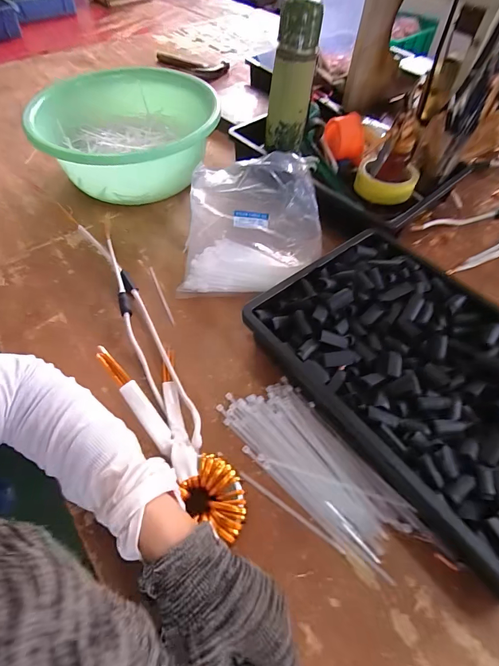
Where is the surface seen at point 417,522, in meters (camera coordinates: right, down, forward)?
(0.158, 0.179, 0.334)

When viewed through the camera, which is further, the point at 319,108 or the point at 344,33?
the point at 344,33

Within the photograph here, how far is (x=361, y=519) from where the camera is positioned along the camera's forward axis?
1.096ft

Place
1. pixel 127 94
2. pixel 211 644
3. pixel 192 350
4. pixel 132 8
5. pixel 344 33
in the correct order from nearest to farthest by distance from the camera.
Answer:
1. pixel 211 644
2. pixel 192 350
3. pixel 127 94
4. pixel 344 33
5. pixel 132 8

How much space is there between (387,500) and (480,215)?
52.0 cm

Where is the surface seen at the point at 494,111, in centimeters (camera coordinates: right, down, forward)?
(49.5, -44.8, 68.3)

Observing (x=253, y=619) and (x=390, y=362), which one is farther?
(x=390, y=362)

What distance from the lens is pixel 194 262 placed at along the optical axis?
484 mm

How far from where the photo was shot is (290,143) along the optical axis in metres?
0.587

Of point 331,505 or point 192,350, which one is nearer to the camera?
point 331,505

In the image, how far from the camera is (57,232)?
1.762 feet

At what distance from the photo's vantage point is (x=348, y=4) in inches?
32.00

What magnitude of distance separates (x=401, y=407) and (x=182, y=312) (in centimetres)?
29.4

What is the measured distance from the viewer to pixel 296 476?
1.156 feet

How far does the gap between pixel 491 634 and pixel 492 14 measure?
74.6cm

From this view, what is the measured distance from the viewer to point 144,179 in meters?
0.548

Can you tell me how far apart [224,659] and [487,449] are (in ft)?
0.938

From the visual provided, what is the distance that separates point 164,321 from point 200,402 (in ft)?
0.438

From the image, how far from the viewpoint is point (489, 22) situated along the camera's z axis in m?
0.488

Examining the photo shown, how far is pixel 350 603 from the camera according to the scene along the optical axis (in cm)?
30.4

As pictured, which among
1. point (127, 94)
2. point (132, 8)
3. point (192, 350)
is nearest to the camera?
point (192, 350)

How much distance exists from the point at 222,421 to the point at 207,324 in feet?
0.448

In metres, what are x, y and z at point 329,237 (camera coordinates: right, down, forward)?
(0.133, -0.161, 0.566)
